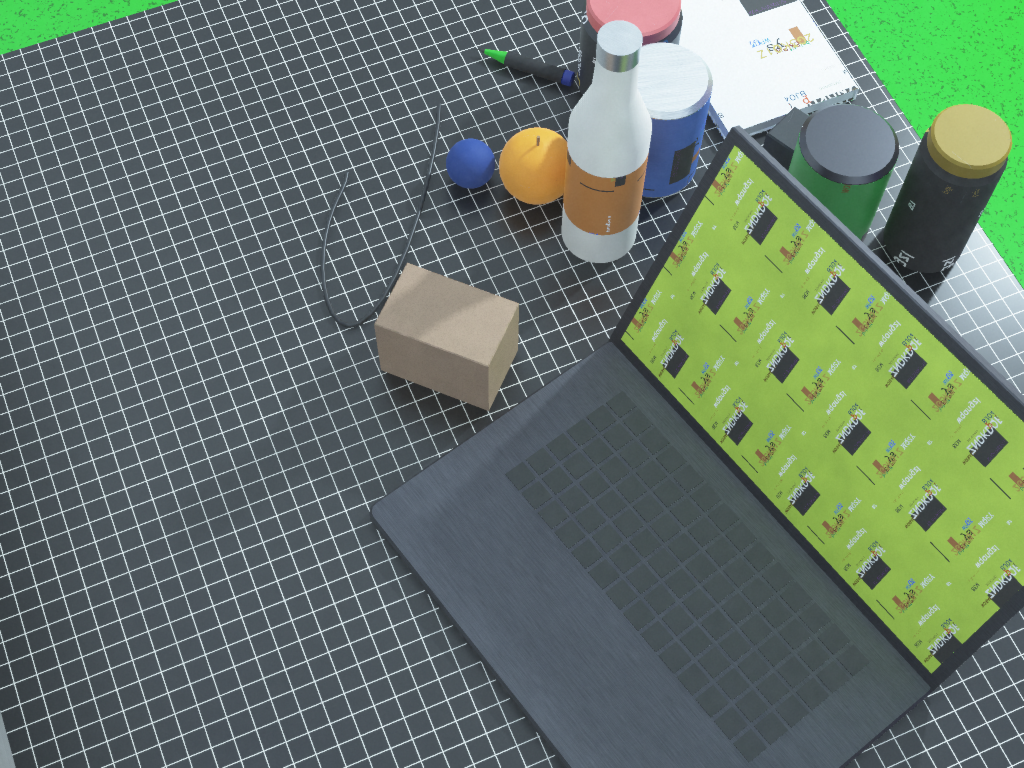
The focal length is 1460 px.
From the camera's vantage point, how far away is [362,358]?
111.4 cm

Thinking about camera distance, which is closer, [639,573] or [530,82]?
[639,573]

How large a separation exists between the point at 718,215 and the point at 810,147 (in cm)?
12.5

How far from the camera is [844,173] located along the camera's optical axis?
106.3 centimetres

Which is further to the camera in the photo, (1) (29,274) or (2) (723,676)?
(1) (29,274)

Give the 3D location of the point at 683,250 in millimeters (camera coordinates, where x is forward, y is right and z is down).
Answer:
(1029, 121, -94)

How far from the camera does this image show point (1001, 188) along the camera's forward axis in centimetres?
202.4

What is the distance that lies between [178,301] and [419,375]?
0.205m

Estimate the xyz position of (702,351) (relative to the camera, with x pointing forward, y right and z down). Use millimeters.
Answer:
(1045, 137, -23)

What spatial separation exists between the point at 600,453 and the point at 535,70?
1.183 feet

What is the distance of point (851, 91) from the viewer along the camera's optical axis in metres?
1.220

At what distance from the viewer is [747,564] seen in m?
1.027

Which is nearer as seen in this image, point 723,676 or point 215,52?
point 723,676

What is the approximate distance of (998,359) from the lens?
1.118 meters

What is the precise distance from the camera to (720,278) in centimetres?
101.2

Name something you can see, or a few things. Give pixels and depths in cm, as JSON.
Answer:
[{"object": "box", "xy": [447, 336], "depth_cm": 104.2}, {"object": "jar", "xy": [947, 187], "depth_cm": 105.1}]

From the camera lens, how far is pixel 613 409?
1081 mm

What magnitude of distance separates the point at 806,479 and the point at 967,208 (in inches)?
9.50
